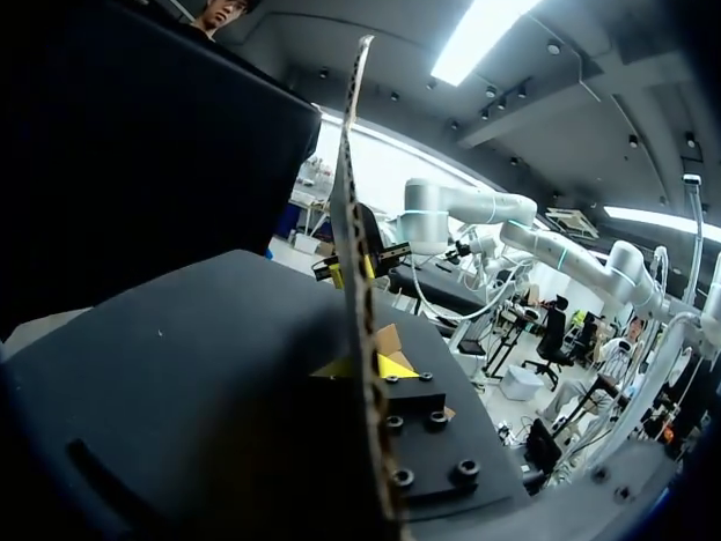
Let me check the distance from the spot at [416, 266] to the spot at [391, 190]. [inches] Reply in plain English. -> The spot at [416, 266] and the spot at [391, 190] sit about 123 inches from each other.
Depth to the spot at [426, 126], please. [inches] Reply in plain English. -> The spot at [426, 126] is at a depth of 158 inches.
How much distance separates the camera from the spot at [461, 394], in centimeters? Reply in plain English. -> The spot at [461, 394] sits 41 centimeters from the camera.
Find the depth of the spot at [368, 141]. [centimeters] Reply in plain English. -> Relative to the camera, the spot at [368, 141] sits at a depth of 427 centimeters.
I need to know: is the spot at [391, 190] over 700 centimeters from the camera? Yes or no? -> no
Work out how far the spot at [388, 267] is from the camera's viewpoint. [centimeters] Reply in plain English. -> Along the camera's viewing axis, the spot at [388, 267] is 32 centimeters out.
